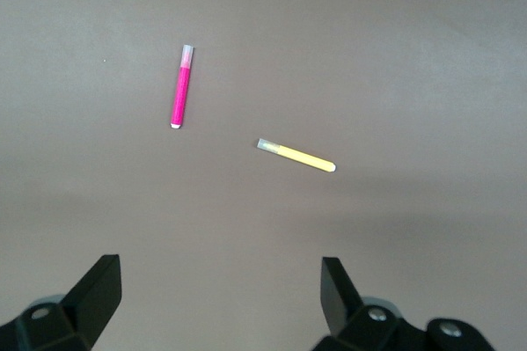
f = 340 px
which direction does the yellow pen seen at (264, 144) need to be dragged to reach the pink pen seen at (179, 100), right or left? Left
gripper goes 90 centimetres forward, fingertips past the pink pen seen at (179, 100)? (yes/no) Yes
Quick question: up or down in the image to get the gripper away from the pink pen seen at (179, 100)? Down
